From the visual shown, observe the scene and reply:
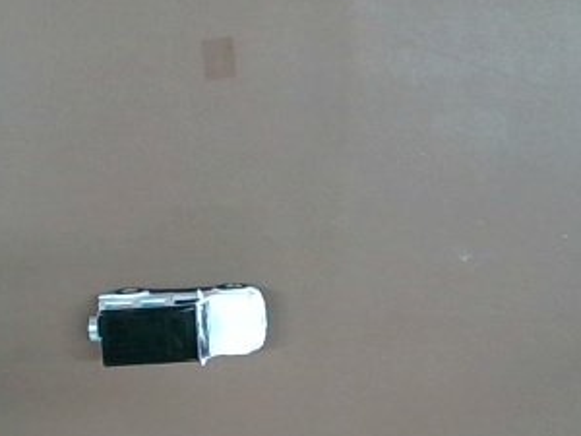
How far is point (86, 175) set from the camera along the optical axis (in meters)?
0.561

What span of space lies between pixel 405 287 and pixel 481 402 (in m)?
0.116

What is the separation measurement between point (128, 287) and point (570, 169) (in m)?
0.354

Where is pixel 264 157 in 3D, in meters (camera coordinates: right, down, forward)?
(-0.020, -0.045, 0.572)

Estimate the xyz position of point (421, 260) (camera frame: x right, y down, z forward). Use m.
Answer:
(0.101, 0.034, 0.594)

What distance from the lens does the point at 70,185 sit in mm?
560

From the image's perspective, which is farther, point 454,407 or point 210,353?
point 454,407

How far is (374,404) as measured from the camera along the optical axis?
1.985ft

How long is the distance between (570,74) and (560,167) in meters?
0.070

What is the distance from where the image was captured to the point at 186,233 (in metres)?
0.574

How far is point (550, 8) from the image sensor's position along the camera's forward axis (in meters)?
0.579

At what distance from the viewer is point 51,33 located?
0.545 meters

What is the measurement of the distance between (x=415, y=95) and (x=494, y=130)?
0.068m

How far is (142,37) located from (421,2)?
0.207m

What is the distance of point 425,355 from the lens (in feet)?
1.981

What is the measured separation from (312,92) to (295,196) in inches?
3.13

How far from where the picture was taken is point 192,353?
1.765ft

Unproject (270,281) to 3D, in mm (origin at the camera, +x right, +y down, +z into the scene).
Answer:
(-16, 50, 585)

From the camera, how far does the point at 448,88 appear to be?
22.79 inches

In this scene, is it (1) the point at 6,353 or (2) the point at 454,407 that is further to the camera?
(2) the point at 454,407
